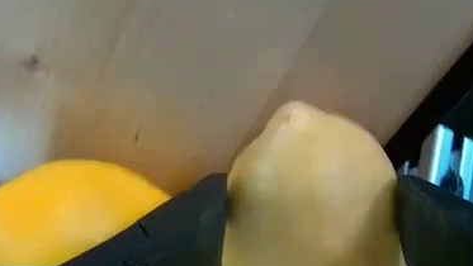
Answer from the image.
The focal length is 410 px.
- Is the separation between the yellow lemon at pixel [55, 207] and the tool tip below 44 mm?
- no
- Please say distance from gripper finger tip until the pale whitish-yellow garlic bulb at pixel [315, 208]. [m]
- 0.010 m
